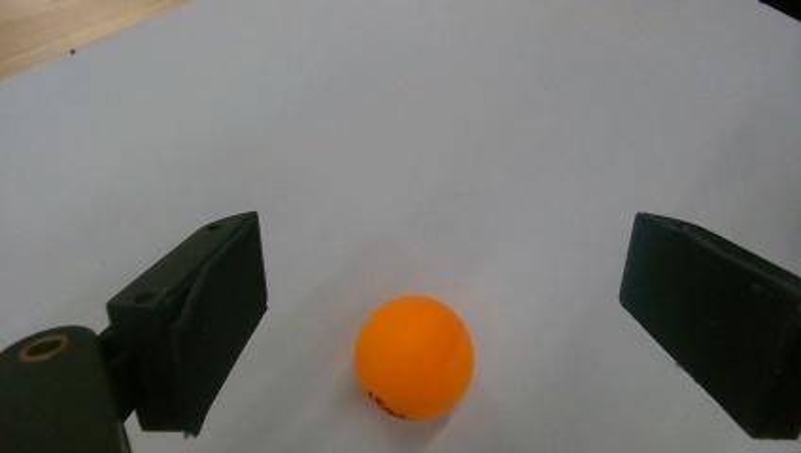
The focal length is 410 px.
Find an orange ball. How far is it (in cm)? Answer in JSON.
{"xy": [412, 342], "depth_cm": 12.6}
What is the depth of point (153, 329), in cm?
6.1
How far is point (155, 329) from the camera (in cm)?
6.1
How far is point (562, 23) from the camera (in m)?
0.269
